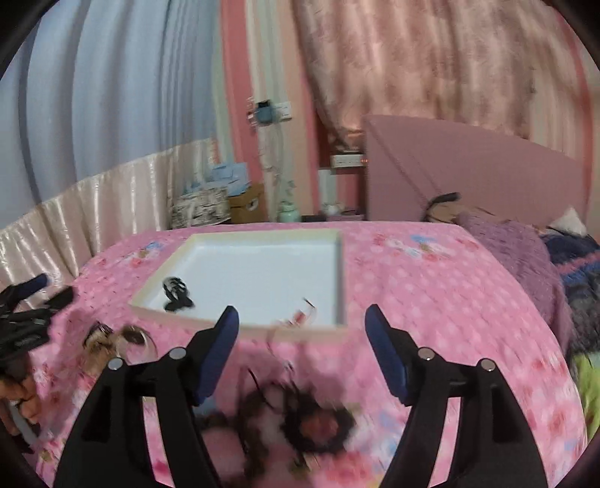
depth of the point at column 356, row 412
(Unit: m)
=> 0.173
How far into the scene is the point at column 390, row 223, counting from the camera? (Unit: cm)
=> 50.2
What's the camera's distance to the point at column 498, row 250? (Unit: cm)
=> 58.1
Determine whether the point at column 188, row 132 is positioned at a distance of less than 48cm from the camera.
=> no
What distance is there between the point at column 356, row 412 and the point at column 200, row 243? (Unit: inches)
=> 17.8
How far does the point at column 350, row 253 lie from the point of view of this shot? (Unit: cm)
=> 40.8
